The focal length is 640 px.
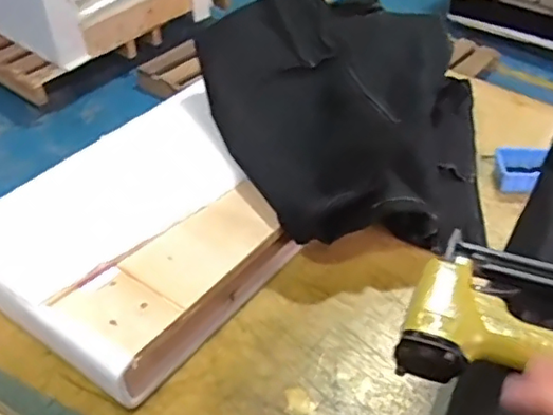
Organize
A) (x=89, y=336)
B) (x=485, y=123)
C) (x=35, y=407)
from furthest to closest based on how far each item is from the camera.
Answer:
(x=485, y=123) → (x=89, y=336) → (x=35, y=407)

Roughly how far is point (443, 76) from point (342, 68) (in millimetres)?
335

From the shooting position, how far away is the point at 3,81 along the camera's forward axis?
2670mm

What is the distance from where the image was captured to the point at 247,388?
3.115ft

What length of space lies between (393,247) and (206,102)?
0.462 metres

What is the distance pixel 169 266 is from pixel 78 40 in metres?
1.867

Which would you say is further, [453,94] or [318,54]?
[453,94]

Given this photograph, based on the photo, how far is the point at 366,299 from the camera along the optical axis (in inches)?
42.63

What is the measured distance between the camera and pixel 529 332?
47.9 cm

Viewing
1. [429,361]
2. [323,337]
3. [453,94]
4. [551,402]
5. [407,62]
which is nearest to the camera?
[551,402]

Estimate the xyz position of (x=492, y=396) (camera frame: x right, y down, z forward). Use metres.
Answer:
(0.159, 0.139, 0.470)

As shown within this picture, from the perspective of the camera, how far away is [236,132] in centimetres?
116.2

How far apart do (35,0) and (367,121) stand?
186.2 cm

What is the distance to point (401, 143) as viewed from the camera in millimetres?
1104

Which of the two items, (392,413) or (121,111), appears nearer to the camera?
(392,413)

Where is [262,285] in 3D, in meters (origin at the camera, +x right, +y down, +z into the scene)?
(-0.023, 0.133, 1.089)

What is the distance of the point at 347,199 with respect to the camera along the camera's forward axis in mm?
1087

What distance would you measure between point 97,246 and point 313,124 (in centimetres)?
44.6

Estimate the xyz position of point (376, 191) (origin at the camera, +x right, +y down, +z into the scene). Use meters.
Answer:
(0.171, -0.027, 1.084)

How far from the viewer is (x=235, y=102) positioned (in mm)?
1176

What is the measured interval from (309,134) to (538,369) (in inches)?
28.10

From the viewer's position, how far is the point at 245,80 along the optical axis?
117.6 cm

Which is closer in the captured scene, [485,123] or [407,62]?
[407,62]
